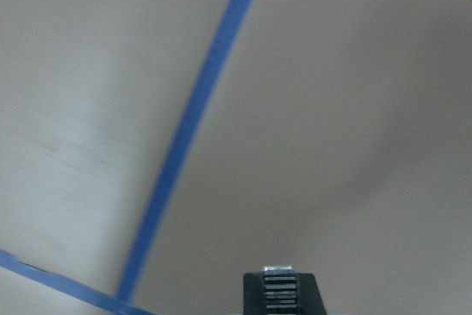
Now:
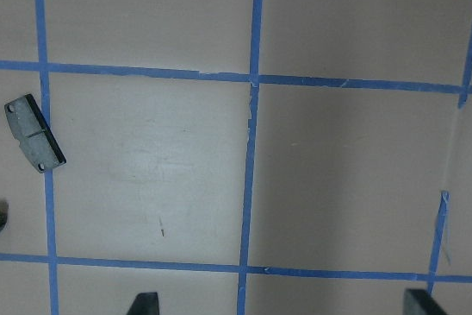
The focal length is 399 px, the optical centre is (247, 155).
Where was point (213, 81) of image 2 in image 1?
[41, 279]
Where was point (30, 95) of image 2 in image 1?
out of view
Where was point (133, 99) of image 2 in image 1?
out of view
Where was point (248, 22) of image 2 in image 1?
[142, 205]
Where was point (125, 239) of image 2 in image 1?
out of view
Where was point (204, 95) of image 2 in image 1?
[17, 295]
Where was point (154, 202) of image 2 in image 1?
out of view
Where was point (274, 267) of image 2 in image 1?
out of view
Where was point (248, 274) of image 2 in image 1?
out of view
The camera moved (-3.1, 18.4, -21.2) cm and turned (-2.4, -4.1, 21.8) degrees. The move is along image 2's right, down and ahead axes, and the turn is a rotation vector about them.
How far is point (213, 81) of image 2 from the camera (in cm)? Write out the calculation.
Same point in image 1: (41, 279)
Lens distortion: small
With the camera's turn undone = (41, 279) rotated by (2.4, 4.1, -21.8) degrees = (132, 317)
Shift in y = 317 − 81 = 236 px
Pixels from centre = 317 − 155 = 162 px
Depth = (focal length × move down − pixels from centre × move ahead) ÷ shift = (399 × 18.4 − 162 × (-21.2)) ÷ 236 = (7341.6 − (-3434.4)) ÷ 236 = 10776 ÷ 236 = 45.7 cm
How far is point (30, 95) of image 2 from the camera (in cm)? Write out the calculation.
Same point in image 1: out of view, so can't triangulate
Estimated depth ≈ 45.9 cm
